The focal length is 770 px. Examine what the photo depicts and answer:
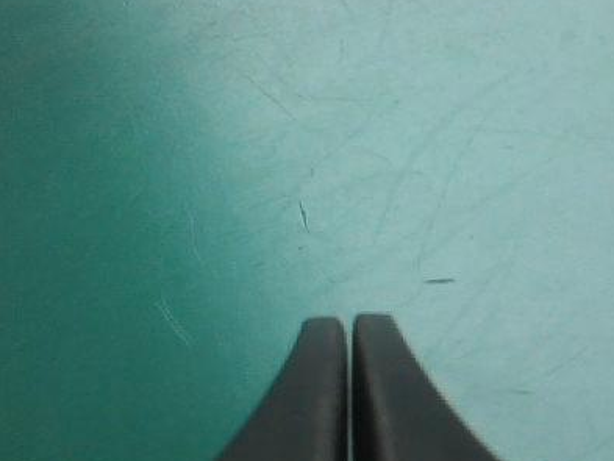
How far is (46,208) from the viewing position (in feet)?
0.87

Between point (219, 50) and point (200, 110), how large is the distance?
0.084 ft

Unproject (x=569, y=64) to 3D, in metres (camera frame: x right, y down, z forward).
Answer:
(0.094, -0.059, 0.269)

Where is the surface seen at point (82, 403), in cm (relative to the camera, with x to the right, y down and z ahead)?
(-6.8, 5.2, 24.3)

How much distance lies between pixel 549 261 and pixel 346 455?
162 mm

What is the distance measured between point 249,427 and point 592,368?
0.572 feet

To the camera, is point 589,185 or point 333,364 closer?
point 333,364

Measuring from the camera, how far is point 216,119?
0.897ft

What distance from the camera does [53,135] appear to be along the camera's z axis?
0.906 feet

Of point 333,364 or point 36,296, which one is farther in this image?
point 36,296

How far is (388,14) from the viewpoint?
28.3cm

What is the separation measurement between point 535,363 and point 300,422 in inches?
6.51

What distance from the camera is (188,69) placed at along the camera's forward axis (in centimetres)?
28.2

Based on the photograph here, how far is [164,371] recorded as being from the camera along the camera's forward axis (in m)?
0.24

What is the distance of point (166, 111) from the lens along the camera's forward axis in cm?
27.6

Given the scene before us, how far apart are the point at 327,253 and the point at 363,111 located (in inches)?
2.13

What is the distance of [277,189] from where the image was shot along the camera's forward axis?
262mm

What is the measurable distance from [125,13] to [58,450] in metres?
0.16

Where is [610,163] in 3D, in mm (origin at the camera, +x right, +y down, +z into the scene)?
(102, -23, 256)

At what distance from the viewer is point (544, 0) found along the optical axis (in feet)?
0.92

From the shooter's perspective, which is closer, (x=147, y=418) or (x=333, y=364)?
(x=333, y=364)
